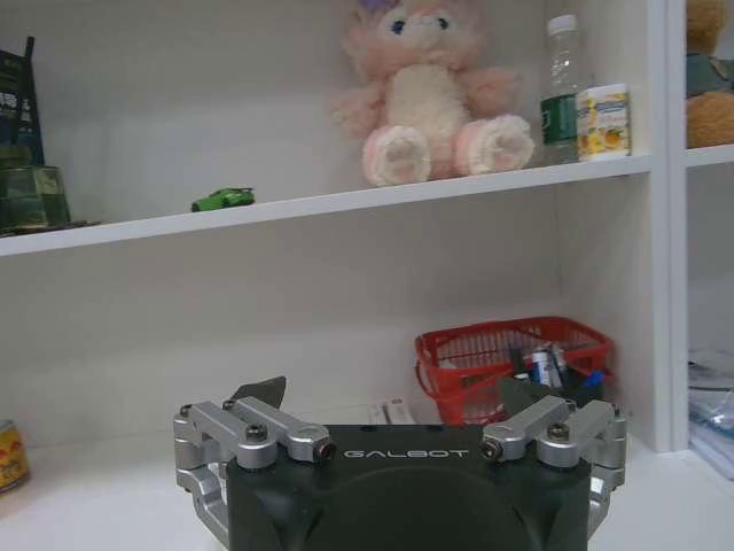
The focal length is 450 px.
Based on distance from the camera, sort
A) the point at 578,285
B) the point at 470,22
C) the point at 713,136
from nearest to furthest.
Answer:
1. the point at 713,136
2. the point at 470,22
3. the point at 578,285

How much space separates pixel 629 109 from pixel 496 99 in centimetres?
15.2

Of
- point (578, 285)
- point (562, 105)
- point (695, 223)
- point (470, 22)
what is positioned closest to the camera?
point (562, 105)

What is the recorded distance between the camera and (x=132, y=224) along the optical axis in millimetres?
467

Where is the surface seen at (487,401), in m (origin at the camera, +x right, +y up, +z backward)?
(0.154, -0.152, -0.577)

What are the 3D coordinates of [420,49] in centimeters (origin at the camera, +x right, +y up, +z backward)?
(6.5, 28.7, -55.4)

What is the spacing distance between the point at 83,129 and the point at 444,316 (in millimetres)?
630

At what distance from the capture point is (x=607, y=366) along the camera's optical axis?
24.39 inches

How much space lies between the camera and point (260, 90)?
0.674 metres

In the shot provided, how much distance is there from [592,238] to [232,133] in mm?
544

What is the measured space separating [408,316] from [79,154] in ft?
1.866

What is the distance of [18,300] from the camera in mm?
722

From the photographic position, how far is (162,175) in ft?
2.272

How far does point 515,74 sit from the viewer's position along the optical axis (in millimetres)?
566

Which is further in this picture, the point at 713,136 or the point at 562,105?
the point at 562,105

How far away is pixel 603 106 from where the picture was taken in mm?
491

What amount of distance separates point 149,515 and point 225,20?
679 millimetres

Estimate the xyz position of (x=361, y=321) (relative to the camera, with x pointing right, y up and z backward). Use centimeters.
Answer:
(-0.9, -6.4, -73.8)

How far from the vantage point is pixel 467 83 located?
580mm

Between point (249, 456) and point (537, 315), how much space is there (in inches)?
27.32

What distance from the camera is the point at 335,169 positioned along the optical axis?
0.695 m

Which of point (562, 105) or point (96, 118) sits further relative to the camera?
point (96, 118)

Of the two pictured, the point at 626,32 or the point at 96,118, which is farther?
the point at 96,118
